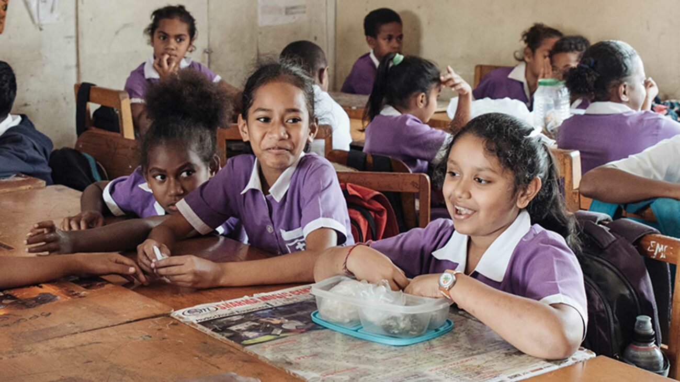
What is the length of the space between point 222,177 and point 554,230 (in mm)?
884

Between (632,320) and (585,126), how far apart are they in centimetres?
160

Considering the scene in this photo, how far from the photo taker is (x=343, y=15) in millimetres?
6500

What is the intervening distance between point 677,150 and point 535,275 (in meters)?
1.23

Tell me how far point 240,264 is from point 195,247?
0.34 metres

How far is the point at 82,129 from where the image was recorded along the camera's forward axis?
4105mm

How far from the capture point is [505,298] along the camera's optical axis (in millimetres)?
1305

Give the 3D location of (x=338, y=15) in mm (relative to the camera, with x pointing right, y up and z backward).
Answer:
(-14, 1354, -6527)

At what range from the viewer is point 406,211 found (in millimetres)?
2627

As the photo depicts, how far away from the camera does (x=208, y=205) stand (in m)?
2.10

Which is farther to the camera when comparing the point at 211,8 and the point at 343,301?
the point at 211,8

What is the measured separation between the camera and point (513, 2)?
5.40 meters

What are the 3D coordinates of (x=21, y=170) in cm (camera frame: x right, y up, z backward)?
(-118, 8, -314)

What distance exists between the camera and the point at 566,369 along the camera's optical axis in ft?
3.98

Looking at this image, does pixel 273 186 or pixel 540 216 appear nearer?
pixel 540 216

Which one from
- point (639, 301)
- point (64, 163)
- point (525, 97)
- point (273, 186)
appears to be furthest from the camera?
point (525, 97)

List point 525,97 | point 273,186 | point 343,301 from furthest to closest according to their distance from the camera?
point 525,97
point 273,186
point 343,301

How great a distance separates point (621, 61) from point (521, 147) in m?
1.74

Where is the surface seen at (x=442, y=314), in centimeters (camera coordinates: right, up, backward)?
(16, -20, -135)

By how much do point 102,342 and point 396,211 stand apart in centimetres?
145

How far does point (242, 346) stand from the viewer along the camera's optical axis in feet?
4.19

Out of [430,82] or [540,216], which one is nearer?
[540,216]

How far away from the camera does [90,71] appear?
5387mm
